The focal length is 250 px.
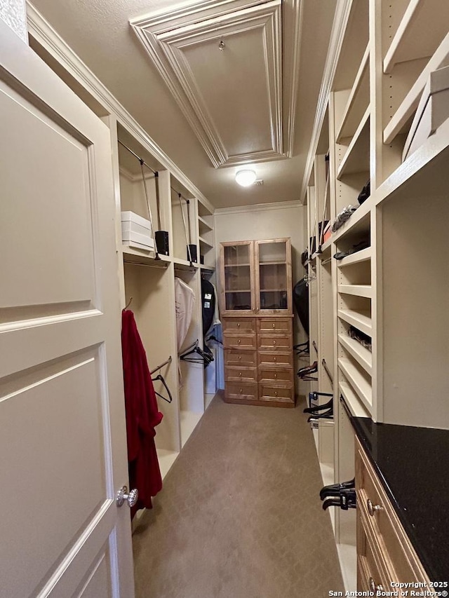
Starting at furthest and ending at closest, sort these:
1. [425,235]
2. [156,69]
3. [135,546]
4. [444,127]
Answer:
[135,546], [156,69], [425,235], [444,127]

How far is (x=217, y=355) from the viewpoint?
3.69m

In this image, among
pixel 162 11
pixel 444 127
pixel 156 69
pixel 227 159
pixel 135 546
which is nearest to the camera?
pixel 444 127

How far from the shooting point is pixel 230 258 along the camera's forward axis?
327 cm

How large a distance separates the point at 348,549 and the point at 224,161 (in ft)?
9.48

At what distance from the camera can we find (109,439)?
2.67 feet

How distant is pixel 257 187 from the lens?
285cm

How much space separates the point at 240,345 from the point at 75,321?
8.79 ft

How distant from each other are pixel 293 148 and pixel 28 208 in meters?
2.08

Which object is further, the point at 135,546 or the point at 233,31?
the point at 135,546

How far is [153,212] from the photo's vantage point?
2123mm

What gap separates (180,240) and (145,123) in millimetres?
1249

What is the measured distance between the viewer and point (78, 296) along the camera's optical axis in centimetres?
70

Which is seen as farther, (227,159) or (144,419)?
(227,159)

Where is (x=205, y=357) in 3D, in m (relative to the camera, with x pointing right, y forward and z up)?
(-0.23, 2.90, -0.69)

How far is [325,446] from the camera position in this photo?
2.09 metres

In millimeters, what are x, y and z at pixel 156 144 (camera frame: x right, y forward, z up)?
(-522, 1895, 1190)

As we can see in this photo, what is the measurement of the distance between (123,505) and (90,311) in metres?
0.73

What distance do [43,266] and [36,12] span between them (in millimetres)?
1130

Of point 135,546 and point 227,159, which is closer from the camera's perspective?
point 135,546

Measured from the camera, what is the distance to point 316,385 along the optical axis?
259 cm

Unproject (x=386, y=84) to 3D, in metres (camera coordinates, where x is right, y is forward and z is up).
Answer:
(0.53, 0.80, 0.70)

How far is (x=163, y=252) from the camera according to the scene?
79.3 inches
